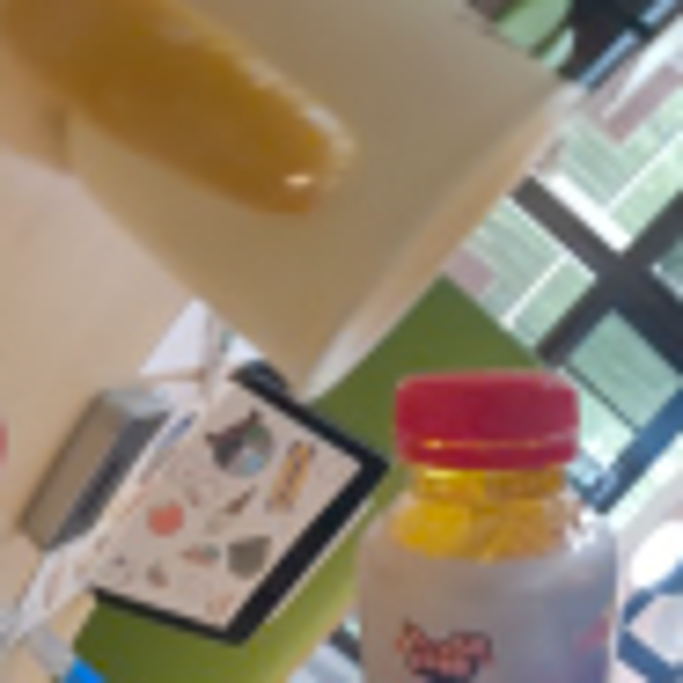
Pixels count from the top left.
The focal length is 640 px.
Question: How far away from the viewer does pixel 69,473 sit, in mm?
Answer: 277 millimetres or so.

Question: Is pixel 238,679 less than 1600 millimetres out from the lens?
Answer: yes

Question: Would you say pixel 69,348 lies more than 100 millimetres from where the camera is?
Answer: yes

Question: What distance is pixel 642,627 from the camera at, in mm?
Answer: Around 2786 millimetres.

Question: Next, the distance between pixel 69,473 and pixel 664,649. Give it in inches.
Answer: I get 134.7 inches.

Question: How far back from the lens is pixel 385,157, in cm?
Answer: It's about 9.9 centimetres away.

